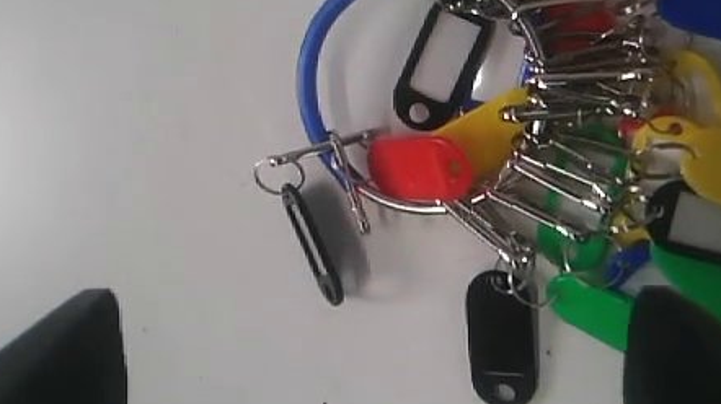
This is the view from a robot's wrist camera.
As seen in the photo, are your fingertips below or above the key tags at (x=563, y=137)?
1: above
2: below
2
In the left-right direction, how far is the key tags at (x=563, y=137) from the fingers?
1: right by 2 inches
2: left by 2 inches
1
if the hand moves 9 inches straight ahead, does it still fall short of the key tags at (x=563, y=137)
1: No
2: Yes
1
